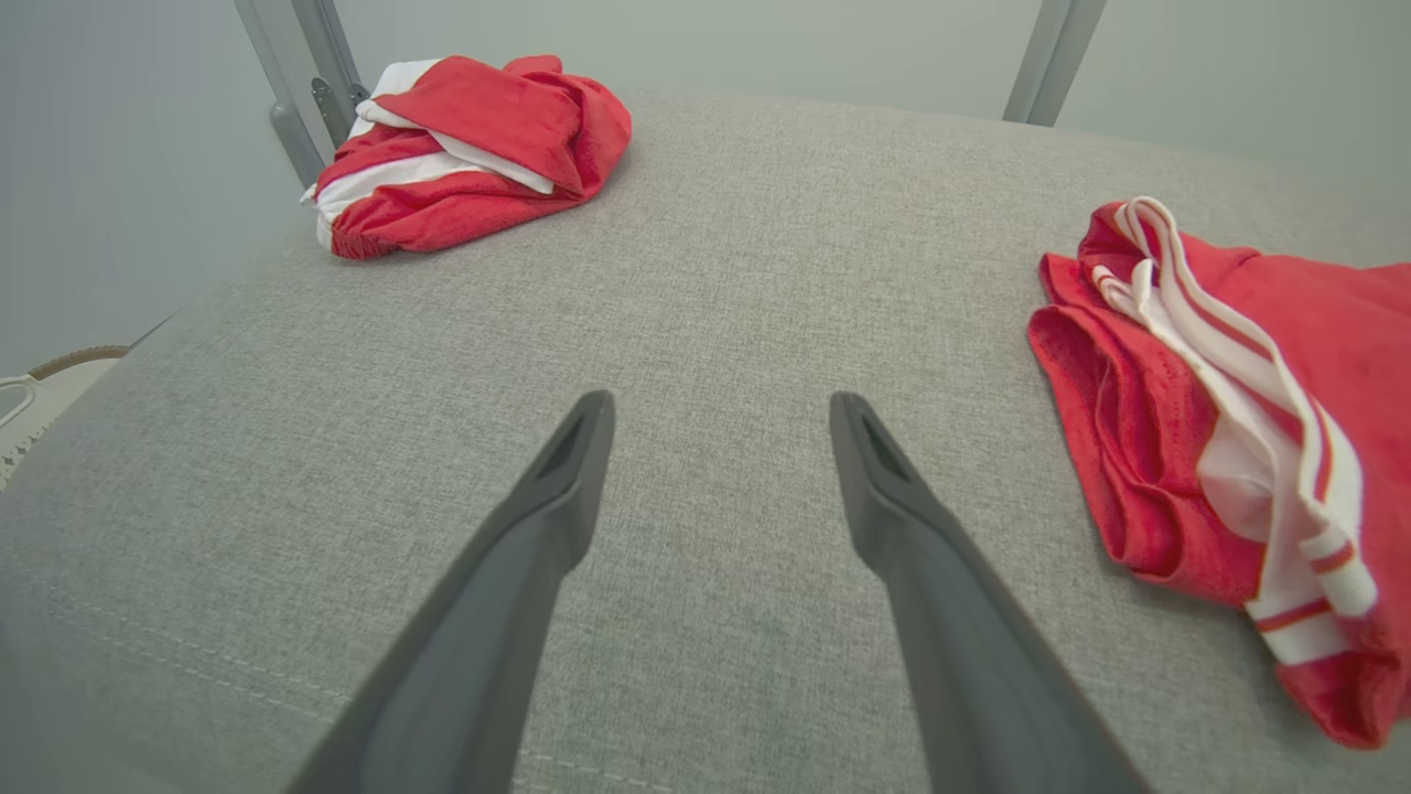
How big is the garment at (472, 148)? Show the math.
True size ≈ 15.3 cm
Edge pixels: (326, 167), (630, 128)
Size in pixels = √((630 - 326)² + (167 - 128)²) = 306 px
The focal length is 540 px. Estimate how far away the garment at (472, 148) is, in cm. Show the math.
Distance from the camera = focal length × true size / size in pixels = 540 × 15.3 / 306 = 27.0 cm
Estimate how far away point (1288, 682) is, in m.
0.14
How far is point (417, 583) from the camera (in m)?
0.16
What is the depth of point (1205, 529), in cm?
14.9
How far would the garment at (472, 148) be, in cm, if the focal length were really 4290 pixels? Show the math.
Distance from the camera = focal length × true size / size in pixels = 4290 × 15.3 / 306 = 214.5 cm
